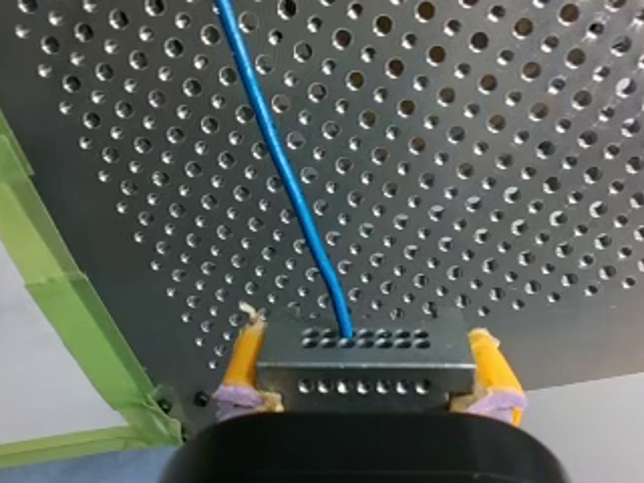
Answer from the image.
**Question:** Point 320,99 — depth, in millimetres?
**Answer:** 304 millimetres

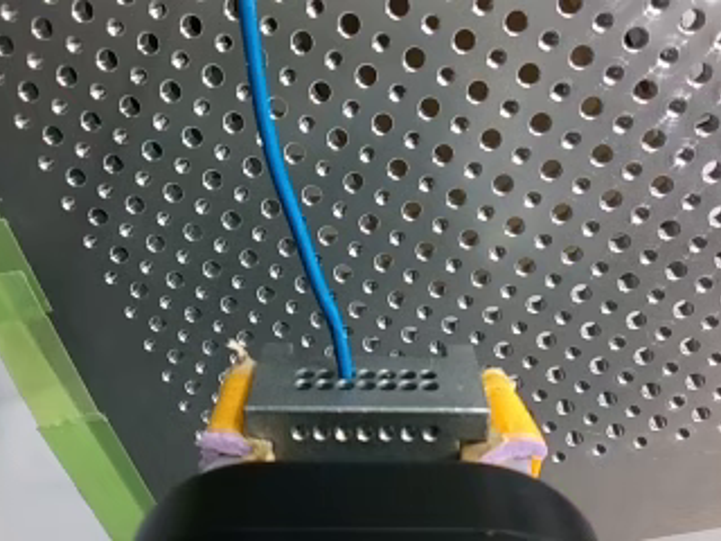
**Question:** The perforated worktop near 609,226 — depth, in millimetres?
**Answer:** 290 millimetres

